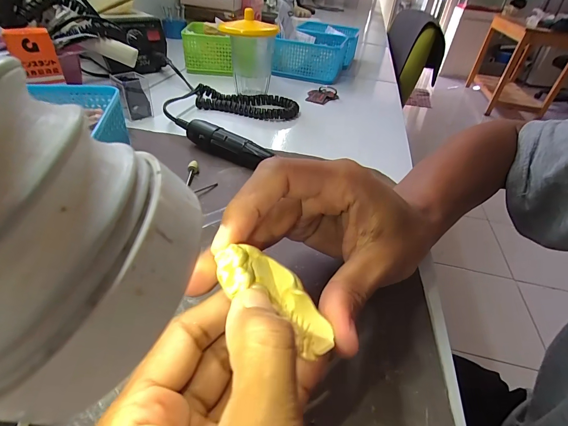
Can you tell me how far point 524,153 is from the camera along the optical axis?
0.306 metres

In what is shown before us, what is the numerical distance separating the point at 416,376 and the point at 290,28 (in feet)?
2.164

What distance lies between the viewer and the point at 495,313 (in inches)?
42.22

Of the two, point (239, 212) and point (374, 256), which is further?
point (374, 256)

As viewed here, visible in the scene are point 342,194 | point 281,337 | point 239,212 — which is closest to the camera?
point 281,337

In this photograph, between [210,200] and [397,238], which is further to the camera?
[210,200]

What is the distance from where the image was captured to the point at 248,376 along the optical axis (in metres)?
0.086

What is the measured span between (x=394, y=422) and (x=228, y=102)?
1.332ft

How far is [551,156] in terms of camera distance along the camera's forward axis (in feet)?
0.933

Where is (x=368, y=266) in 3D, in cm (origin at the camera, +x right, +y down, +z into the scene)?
(4.1, 2.6, 15.4)

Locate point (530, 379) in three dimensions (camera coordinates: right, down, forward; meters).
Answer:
(0.760, 0.513, 0.966)

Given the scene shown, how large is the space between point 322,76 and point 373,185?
481 mm

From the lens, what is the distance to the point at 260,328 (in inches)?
3.67

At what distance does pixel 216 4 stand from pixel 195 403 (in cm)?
98.5

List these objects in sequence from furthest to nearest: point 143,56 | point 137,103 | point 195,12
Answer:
point 195,12, point 143,56, point 137,103

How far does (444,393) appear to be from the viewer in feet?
0.548

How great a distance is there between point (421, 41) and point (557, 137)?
76.7 centimetres

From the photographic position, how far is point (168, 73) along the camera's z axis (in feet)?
1.840

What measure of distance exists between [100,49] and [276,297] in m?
0.441

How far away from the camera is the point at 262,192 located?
0.131m

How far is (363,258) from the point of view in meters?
0.156

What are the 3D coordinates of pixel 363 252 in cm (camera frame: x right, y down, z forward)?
(4.0, 2.0, 15.9)

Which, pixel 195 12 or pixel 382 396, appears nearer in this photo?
pixel 382 396
